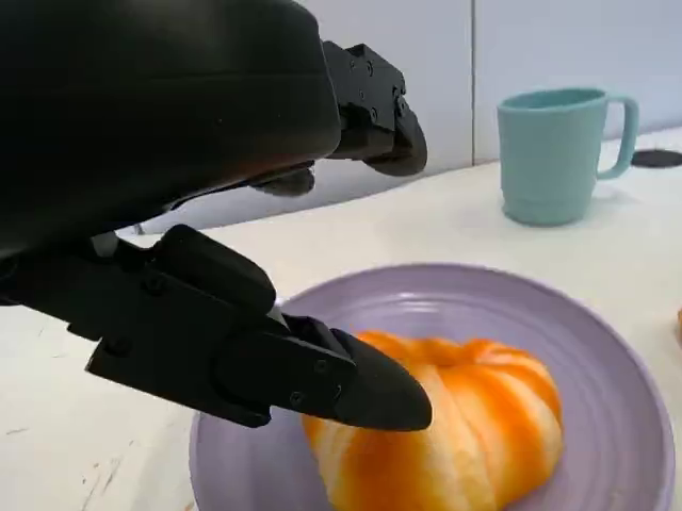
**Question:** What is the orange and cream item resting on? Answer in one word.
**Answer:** Plate

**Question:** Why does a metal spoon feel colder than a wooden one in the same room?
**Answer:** Metal conducts heat away from your hand faster than wood does.

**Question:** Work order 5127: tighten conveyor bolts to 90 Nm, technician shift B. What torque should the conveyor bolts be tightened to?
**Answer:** 90 Nm

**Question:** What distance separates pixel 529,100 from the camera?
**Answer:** 344 millimetres

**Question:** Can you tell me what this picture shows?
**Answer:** A black robotic gripper reaches over an orange and cream bread-like item on a purple dish, with a light teal mug in the background.

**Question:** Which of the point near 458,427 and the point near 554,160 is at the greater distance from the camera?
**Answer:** the point near 554,160

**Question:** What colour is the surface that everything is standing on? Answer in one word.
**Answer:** White

